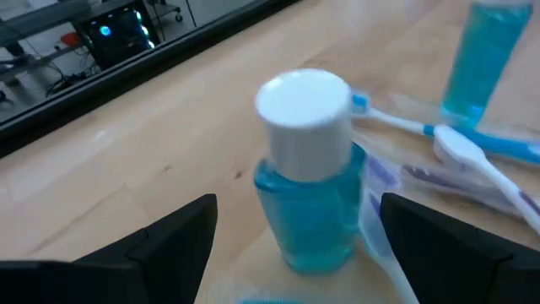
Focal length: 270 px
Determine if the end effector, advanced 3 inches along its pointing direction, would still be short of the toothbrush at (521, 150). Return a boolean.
false
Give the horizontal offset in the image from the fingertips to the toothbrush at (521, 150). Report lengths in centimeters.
right 11.8 centimeters
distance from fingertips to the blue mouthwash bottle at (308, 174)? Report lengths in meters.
0.040 meters
